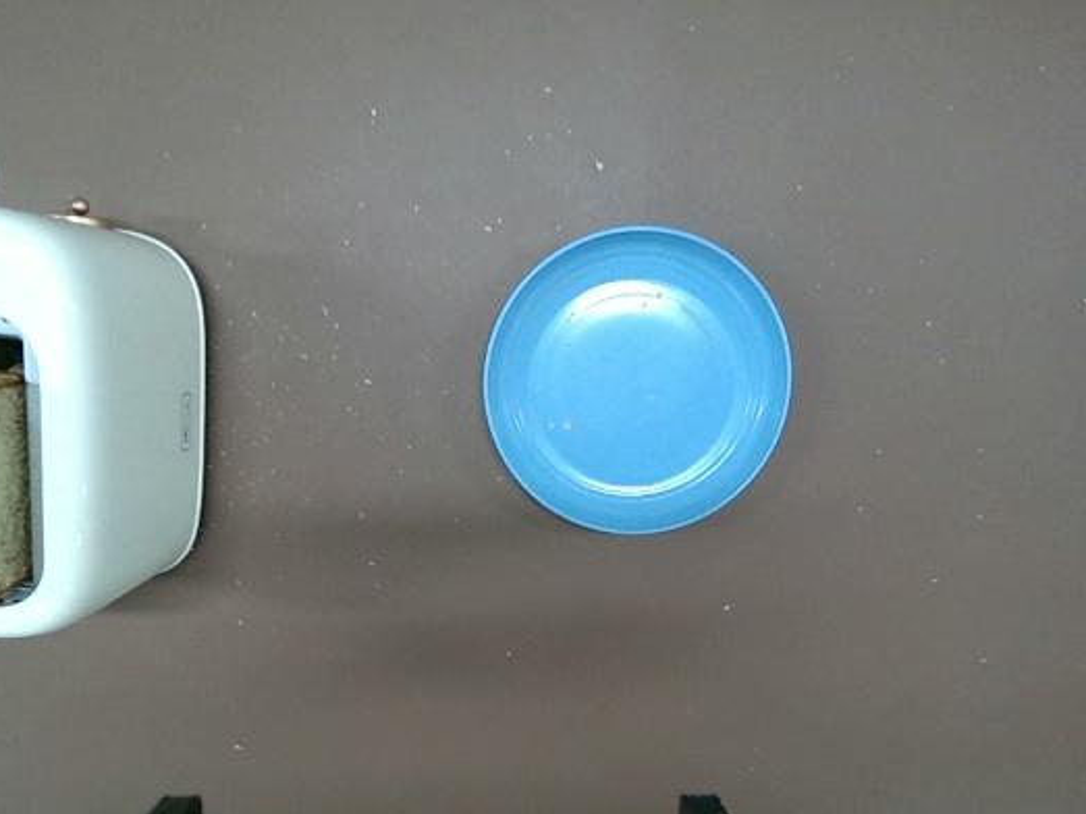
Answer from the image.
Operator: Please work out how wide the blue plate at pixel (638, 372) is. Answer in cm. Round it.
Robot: roughly 20 cm
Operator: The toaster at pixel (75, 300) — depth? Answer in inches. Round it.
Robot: It's 16 in away.
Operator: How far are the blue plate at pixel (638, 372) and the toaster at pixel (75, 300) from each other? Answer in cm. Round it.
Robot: About 34 cm, straight-line.
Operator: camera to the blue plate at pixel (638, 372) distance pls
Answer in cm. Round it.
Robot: Maybe 54 cm.
